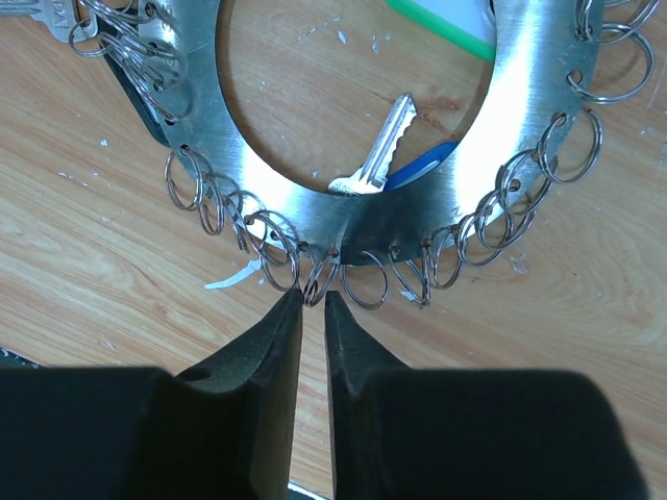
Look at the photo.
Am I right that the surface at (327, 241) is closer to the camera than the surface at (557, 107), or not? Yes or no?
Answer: No.
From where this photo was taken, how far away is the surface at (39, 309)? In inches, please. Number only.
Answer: 7.9
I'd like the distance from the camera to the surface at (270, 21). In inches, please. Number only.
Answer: 5.1
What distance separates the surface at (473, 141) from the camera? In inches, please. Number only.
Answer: 5.0
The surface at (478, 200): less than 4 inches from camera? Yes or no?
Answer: No.
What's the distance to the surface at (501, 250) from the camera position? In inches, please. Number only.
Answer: 5.8
